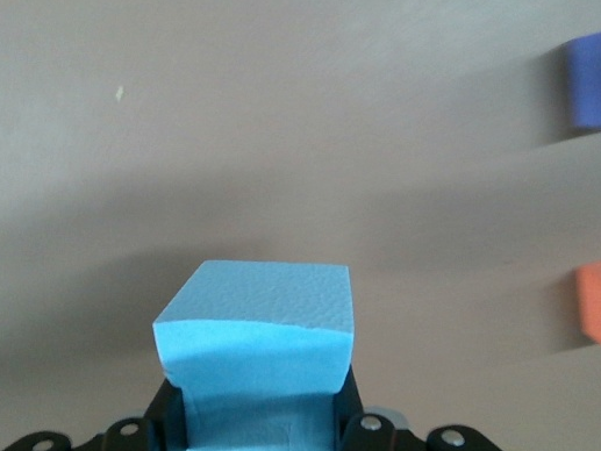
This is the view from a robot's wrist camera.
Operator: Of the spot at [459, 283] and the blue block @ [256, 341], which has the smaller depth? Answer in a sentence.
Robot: Checking the spot at [459, 283] against the blue block @ [256, 341], the one with less depth is the blue block @ [256, 341].
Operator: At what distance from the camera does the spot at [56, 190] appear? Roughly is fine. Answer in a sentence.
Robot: The spot at [56, 190] has a depth from the camera of 33 centimetres.
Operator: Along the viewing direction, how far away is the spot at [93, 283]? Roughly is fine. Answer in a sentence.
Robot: Relative to the camera, the spot at [93, 283] sits at a depth of 35 centimetres.
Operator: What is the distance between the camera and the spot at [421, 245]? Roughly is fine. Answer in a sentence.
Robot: The depth of the spot at [421, 245] is 35 centimetres.
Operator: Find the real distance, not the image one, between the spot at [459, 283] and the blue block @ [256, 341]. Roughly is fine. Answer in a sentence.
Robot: The distance from the spot at [459, 283] to the blue block @ [256, 341] is 27 centimetres.
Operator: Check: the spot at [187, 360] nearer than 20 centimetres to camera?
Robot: yes
